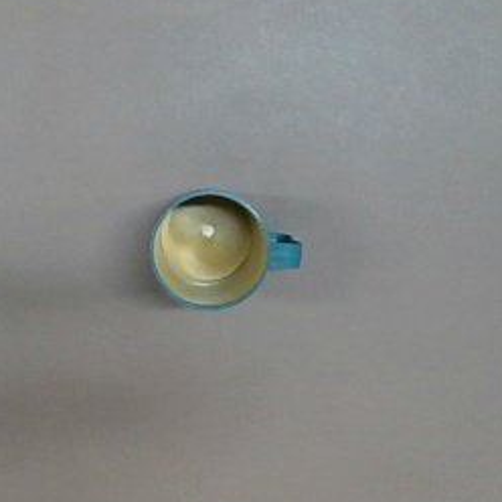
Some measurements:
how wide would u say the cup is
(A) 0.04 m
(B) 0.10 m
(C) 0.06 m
B
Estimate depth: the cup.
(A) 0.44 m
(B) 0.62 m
B
